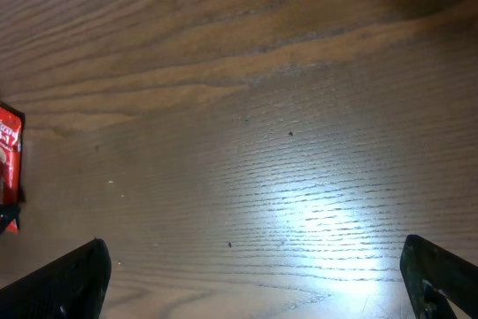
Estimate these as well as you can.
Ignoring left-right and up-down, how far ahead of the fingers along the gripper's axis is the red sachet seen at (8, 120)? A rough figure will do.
around 20 cm

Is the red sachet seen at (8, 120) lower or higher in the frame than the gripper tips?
higher

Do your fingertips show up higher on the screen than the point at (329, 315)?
yes

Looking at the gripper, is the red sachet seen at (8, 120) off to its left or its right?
left

